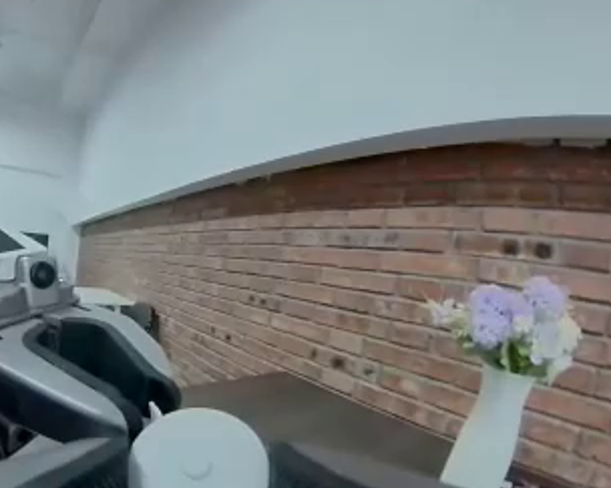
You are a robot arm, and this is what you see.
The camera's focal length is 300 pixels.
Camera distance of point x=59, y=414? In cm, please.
8.0 cm

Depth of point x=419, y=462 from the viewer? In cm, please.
51.1 cm

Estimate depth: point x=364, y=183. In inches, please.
35.8 in

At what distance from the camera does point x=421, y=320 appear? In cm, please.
74.7 cm

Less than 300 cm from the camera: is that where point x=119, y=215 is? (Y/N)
Y

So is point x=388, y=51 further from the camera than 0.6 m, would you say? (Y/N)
Y

